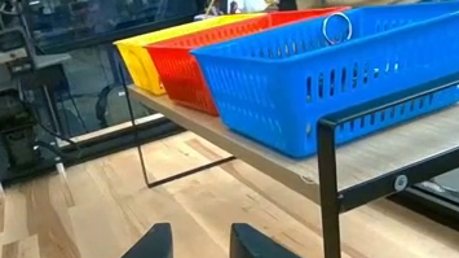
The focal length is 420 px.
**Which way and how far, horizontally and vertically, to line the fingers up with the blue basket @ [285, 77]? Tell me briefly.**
Roughly 4.3 cm to the right and 2.7 cm up.

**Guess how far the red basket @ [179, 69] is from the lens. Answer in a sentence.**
It's 35.2 cm away.

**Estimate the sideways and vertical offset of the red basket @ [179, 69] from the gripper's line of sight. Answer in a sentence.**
It needs 0.4 cm to the left and 1.0 cm up.

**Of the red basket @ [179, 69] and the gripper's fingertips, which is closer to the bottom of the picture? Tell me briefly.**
The gripper's fingertips are nearer the bottom of the picture than the red basket @ [179, 69].

